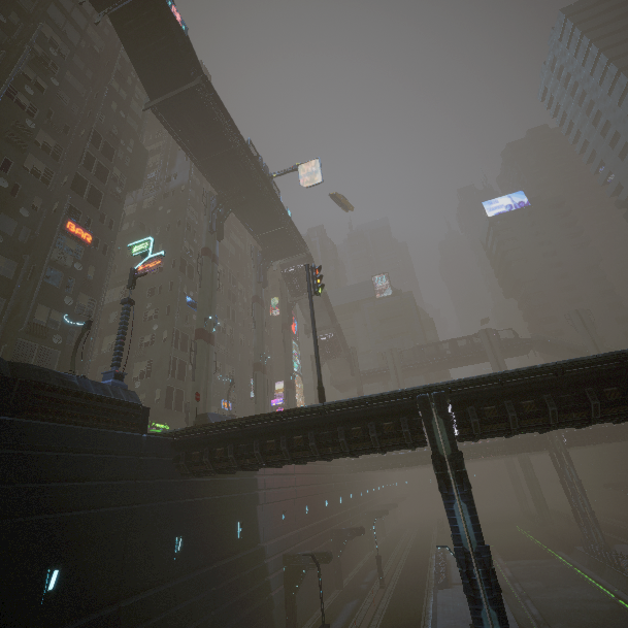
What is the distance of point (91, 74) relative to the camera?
3312cm

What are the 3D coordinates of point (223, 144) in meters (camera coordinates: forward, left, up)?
(30.89, 8.59, 16.00)

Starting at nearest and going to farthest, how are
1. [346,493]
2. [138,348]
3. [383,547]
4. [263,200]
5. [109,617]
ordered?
[109,617] → [138,348] → [263,200] → [346,493] → [383,547]

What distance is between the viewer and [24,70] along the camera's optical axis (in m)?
24.5

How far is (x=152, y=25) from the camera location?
959 inches

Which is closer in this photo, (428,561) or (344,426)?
(344,426)

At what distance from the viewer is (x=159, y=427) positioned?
30.5m

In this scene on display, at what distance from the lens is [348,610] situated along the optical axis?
88.3 feet

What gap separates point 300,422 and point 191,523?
837 cm

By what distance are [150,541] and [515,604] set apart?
97.0 feet

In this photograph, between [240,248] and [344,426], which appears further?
[240,248]

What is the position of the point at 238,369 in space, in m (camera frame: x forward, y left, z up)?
(45.63, 10.42, -7.65)

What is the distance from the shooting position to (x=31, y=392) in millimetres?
11514

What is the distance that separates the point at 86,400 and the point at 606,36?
87.9 meters

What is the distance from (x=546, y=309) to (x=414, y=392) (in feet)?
236

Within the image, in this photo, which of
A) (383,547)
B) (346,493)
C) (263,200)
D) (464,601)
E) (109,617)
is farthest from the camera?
(383,547)

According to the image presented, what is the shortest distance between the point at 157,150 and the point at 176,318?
3004 cm

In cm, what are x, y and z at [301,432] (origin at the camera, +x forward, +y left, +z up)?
(1506, 57, -537)

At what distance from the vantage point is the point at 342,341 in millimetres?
57949

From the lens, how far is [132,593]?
516 inches

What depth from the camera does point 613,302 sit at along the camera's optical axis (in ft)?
217

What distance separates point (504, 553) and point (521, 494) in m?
31.2

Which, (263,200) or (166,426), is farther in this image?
(263,200)
